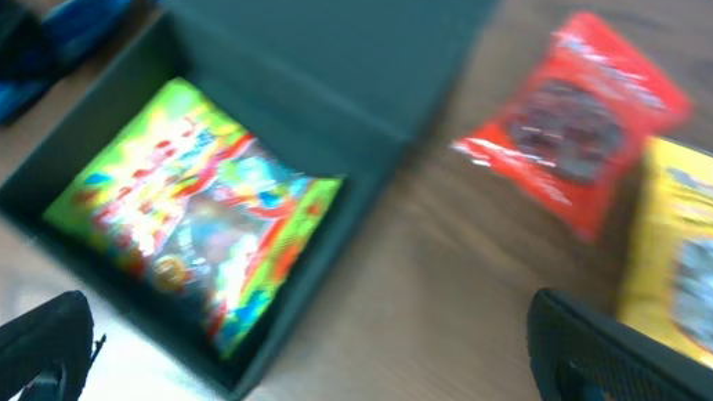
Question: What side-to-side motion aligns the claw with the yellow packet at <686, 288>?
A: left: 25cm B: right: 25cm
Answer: B

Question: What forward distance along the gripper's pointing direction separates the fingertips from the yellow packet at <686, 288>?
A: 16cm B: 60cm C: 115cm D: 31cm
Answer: A

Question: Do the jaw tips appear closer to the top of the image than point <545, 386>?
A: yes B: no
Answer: A

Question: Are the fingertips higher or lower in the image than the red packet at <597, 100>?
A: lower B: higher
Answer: A

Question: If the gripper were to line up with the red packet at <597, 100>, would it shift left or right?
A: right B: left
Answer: A

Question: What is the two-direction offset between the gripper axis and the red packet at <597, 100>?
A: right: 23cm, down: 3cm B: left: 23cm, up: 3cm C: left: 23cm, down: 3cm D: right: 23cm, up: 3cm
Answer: A

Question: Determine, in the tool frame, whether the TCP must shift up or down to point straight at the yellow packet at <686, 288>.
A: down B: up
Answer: A

